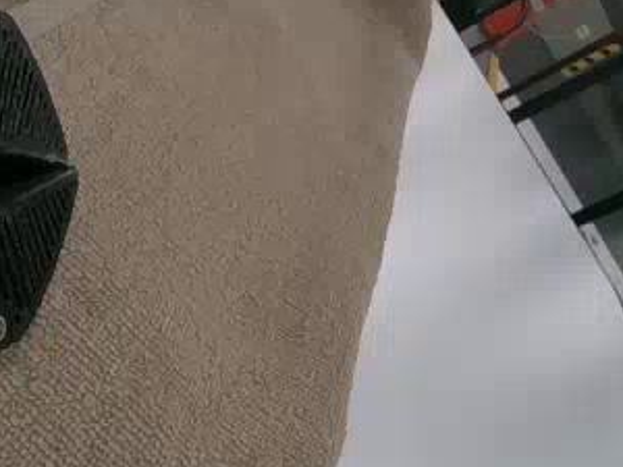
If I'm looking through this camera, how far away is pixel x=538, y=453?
I'd estimate 16.0 inches.
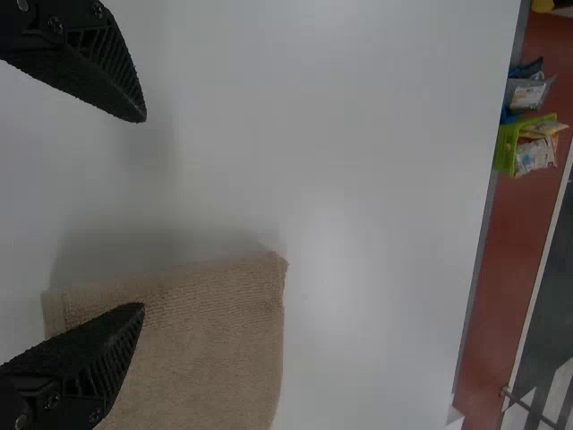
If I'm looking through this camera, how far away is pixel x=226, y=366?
I'd estimate 10.8 inches.
